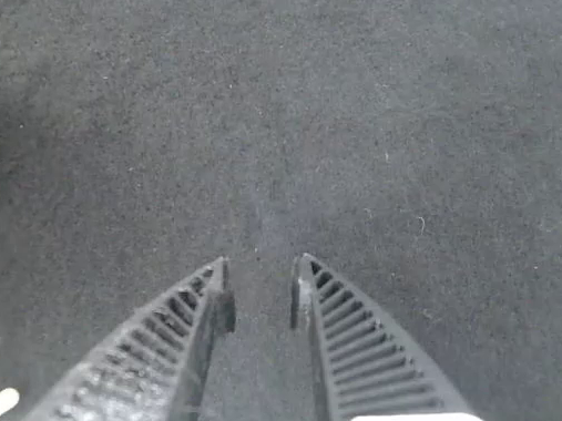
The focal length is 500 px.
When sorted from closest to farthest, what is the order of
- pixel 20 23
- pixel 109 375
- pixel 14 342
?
pixel 109 375
pixel 14 342
pixel 20 23

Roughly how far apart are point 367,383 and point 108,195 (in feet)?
0.393

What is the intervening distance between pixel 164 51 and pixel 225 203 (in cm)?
6.7

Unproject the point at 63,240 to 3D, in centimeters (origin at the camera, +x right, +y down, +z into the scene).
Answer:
(-7.4, 1.0, 17.1)

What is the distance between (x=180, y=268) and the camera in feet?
0.552

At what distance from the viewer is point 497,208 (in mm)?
175

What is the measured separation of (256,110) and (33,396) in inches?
4.75

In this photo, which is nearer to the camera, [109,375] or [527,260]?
[109,375]

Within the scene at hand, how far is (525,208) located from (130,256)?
136 mm

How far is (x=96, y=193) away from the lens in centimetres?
17.6

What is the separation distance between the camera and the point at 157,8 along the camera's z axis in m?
0.200

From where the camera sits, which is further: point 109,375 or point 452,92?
point 452,92

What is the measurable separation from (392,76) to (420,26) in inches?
0.99

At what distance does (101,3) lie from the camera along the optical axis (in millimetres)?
200

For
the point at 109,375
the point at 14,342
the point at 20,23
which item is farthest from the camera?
the point at 20,23

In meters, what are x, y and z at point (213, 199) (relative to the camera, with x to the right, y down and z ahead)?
(-0.024, -0.004, 0.175)

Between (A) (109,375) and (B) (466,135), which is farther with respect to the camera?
(B) (466,135)

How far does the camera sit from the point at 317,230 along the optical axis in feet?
0.566

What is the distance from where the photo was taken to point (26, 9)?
199mm

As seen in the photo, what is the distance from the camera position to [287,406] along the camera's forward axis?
0.512 ft

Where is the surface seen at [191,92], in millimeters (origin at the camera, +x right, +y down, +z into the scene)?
(-34, -44, 188)

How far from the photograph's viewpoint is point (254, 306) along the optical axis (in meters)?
0.165

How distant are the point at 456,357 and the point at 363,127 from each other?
0.084 meters
